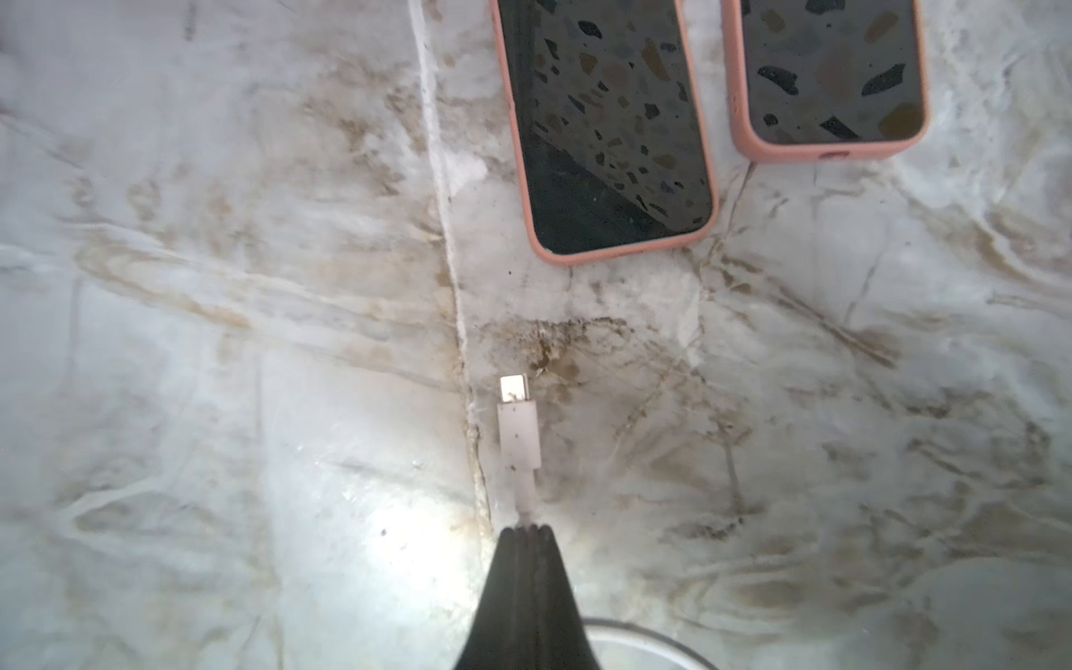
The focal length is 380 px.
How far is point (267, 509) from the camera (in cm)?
14.4
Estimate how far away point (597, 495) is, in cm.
14.4
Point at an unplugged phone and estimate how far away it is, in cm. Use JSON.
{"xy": [616, 173], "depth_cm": 14.4}
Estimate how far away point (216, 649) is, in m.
0.14
